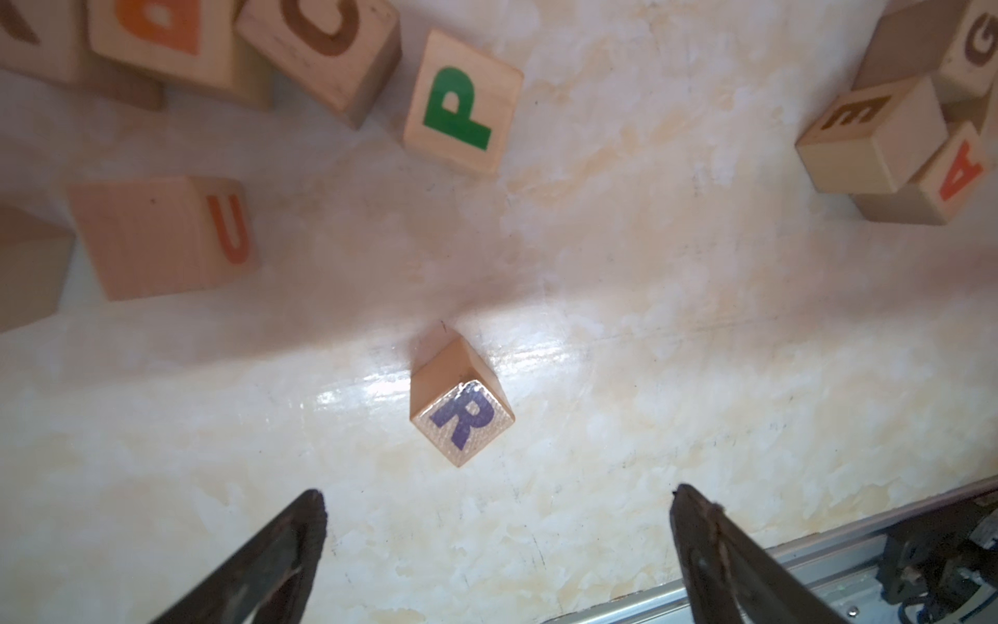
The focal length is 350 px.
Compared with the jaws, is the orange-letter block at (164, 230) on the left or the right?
Left, judging by the image.

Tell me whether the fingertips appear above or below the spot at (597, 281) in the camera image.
In the camera image, the fingertips are below the spot at (597, 281).

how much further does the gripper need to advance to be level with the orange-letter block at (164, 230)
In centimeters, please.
3.0 cm or so.

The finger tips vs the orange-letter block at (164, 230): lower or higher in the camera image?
The finger tips are lower in the camera image.

